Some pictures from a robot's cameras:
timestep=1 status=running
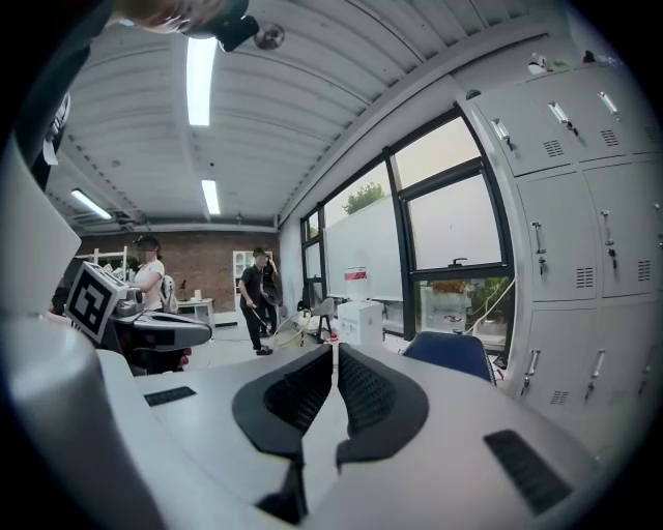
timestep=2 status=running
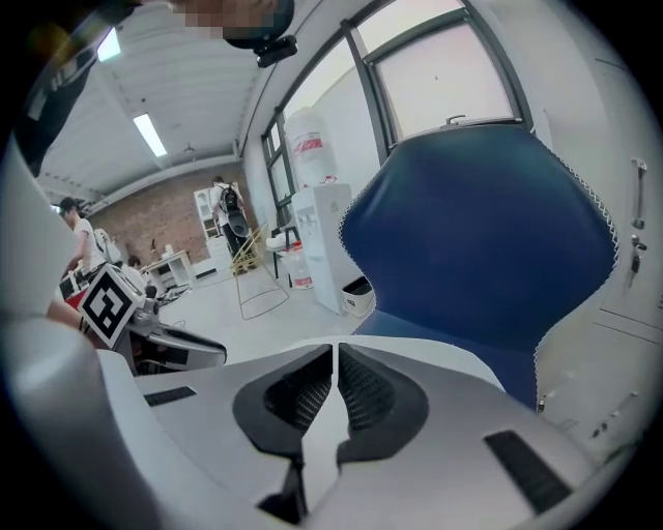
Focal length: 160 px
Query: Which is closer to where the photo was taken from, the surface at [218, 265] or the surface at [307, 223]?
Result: the surface at [307, 223]
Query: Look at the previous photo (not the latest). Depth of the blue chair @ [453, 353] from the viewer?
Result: 52 cm
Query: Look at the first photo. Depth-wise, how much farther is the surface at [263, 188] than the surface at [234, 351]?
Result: 63 cm
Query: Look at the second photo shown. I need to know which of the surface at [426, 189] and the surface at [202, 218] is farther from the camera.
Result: the surface at [202, 218]
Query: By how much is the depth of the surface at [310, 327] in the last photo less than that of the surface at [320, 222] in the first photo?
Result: 198 cm
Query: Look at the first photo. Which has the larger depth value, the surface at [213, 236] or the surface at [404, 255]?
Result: the surface at [213, 236]
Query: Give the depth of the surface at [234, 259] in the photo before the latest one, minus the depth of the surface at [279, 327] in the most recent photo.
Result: 242 cm
